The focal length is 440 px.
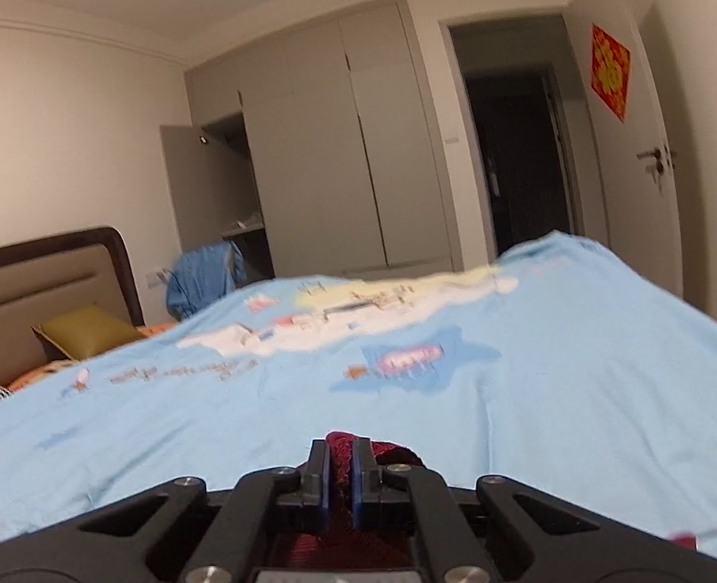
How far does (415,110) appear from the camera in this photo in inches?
104.68

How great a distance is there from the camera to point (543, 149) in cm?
376.9

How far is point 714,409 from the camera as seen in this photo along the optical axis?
1.104ft

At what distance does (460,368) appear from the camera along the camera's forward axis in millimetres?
633

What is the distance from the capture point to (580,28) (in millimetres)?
2016

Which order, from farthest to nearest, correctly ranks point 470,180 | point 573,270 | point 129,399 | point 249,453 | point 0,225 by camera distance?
point 470,180 → point 0,225 → point 573,270 → point 129,399 → point 249,453

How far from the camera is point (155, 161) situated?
277.9 centimetres

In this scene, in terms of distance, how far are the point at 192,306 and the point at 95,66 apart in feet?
5.927

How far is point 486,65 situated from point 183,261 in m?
2.916

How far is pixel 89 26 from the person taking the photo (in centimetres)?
213.7

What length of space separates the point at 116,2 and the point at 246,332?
100.86 inches

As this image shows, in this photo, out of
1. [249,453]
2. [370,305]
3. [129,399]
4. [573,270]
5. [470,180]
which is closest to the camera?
[249,453]

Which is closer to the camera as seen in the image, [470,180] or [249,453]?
[249,453]

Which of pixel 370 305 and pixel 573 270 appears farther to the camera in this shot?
pixel 370 305

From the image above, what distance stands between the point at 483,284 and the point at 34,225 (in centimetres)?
216.6

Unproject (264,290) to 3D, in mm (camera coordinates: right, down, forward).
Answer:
(-362, -5, 1682)

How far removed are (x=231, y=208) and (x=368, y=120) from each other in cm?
139.3

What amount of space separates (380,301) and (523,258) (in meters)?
0.488

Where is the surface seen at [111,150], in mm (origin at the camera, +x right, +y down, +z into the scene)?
(-1546, -948, 2397)

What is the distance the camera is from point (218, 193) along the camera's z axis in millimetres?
3366

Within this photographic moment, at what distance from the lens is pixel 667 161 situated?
5.104 ft

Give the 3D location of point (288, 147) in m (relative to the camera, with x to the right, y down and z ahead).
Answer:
(-0.480, -1.022, 2.958)

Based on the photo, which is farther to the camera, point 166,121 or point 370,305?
point 166,121
